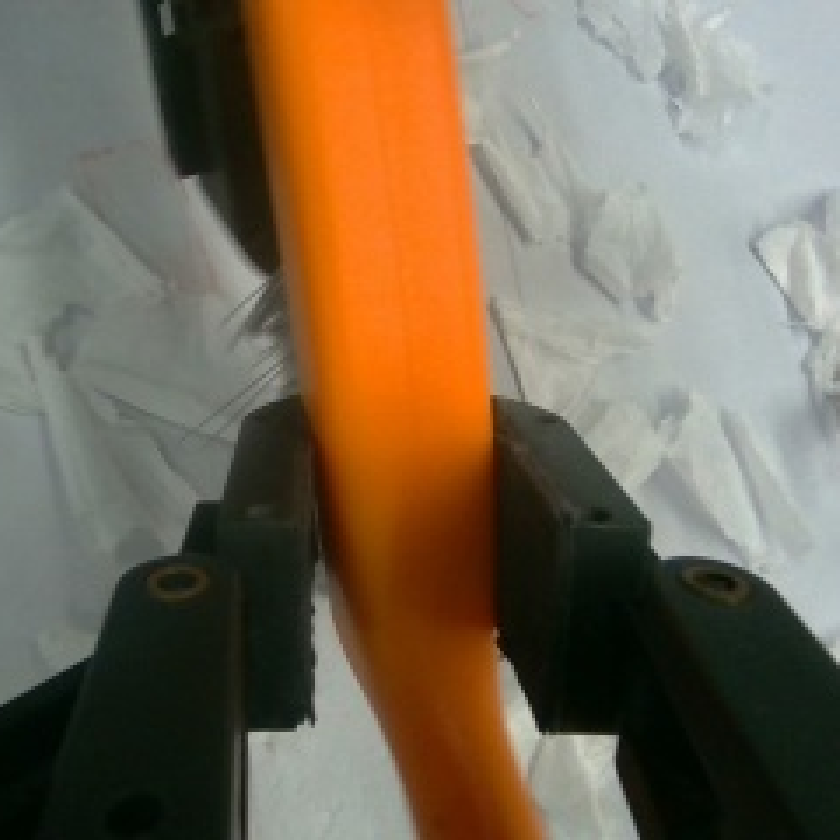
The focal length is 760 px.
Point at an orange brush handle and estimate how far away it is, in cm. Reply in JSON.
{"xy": [351, 57], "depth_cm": 8.0}
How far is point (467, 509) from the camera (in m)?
0.092
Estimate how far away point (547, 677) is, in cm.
7.8
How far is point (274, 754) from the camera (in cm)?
17.1
